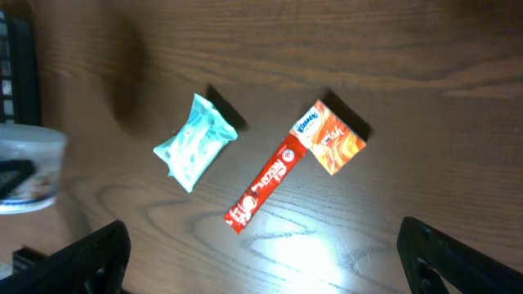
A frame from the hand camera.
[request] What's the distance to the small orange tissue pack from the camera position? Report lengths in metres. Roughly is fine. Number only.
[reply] 0.29
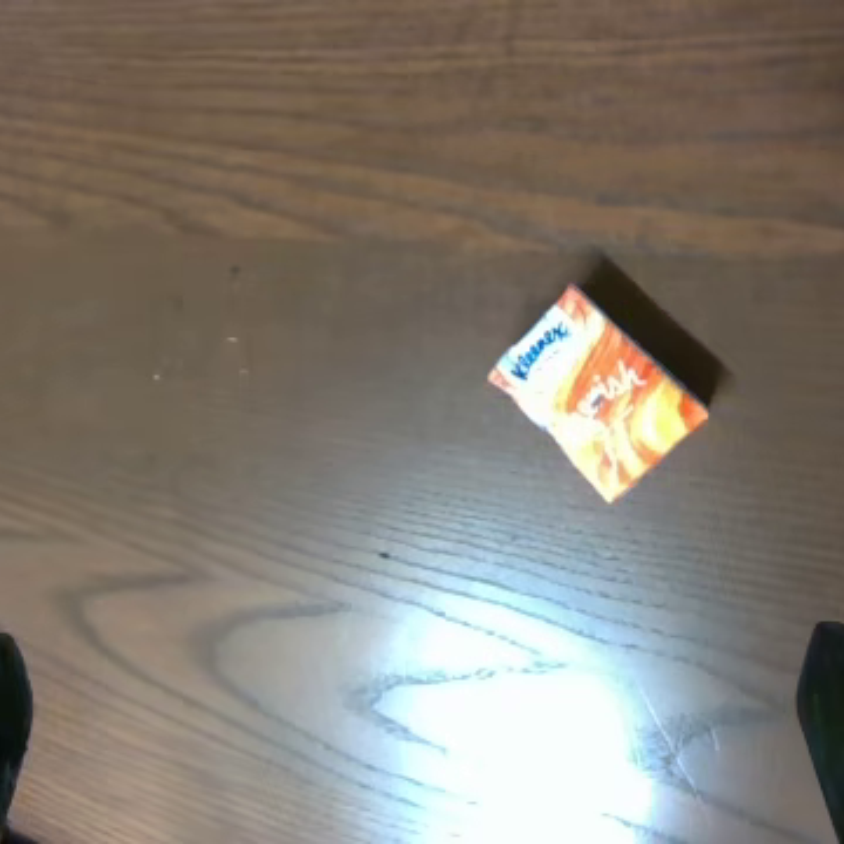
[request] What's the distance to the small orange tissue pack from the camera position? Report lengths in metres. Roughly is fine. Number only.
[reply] 0.30
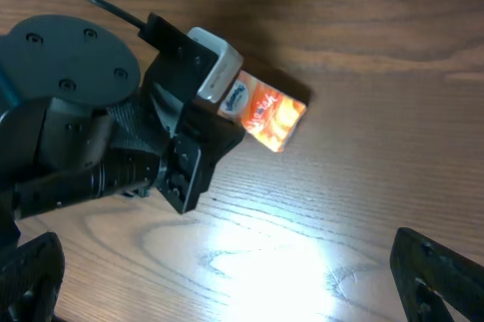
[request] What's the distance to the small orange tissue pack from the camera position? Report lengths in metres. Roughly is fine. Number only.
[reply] 0.31
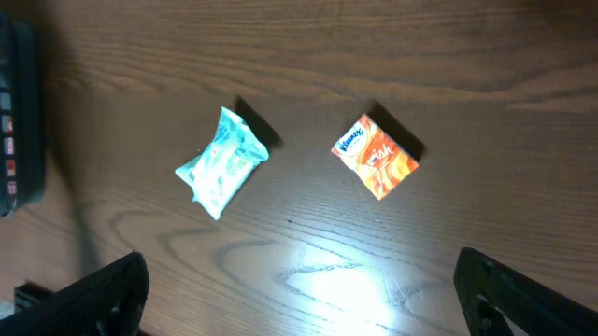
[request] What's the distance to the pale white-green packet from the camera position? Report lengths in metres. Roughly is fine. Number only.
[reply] 0.37
